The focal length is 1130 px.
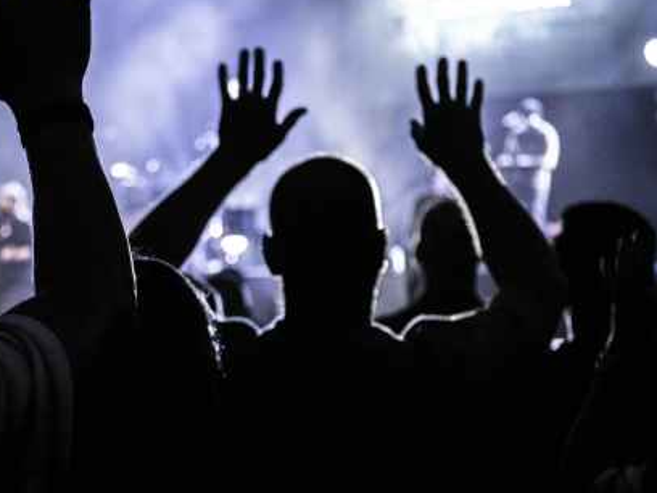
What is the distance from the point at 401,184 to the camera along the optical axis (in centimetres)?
1596

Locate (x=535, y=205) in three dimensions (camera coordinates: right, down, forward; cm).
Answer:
(243, -49, 1342)

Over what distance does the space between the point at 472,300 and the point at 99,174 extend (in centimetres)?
217

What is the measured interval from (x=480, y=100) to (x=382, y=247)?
2.29 feet

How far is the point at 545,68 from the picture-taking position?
15.5 meters

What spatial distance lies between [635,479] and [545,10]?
13854 millimetres

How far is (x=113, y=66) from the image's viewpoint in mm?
17067

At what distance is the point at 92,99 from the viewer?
17.1 m

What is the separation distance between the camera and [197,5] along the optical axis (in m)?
16.6

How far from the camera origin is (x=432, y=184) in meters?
13.9

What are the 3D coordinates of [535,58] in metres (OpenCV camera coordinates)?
(2.81, -2.55, 15.46)

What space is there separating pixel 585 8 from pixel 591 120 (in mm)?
1558

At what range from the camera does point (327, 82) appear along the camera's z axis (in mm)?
16187

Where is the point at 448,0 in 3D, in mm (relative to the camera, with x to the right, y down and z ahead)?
(1605, -3292, 15145)

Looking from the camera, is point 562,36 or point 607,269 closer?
point 607,269

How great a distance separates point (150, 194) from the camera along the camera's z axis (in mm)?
15032

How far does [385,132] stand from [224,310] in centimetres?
1225

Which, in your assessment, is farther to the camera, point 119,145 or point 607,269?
point 119,145

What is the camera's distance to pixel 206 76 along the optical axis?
1681 centimetres

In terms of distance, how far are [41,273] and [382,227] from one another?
1.09 meters

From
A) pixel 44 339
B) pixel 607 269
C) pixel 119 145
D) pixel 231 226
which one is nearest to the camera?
pixel 44 339

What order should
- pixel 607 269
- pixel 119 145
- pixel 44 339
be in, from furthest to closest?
pixel 119 145 → pixel 607 269 → pixel 44 339
